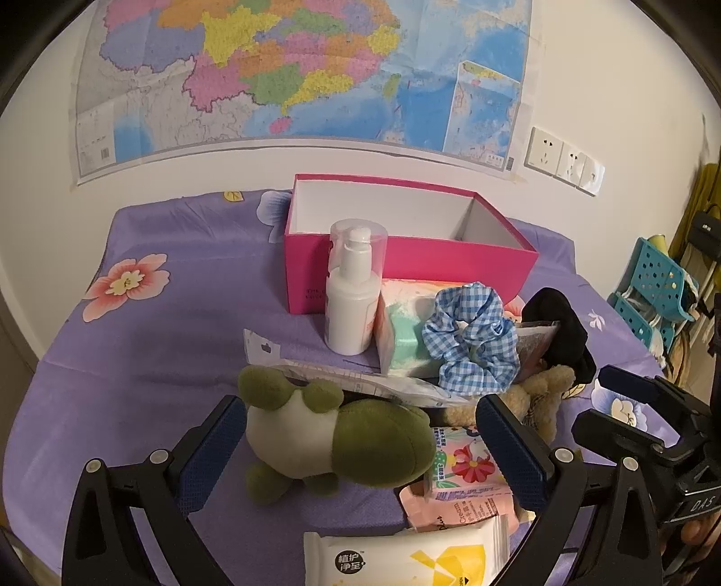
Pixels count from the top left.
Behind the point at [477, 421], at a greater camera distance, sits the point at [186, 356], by 0.118 metres.
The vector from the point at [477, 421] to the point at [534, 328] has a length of 0.142 metres.
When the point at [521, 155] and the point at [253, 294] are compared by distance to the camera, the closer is the point at [253, 294].
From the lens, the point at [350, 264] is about 0.201 metres away.
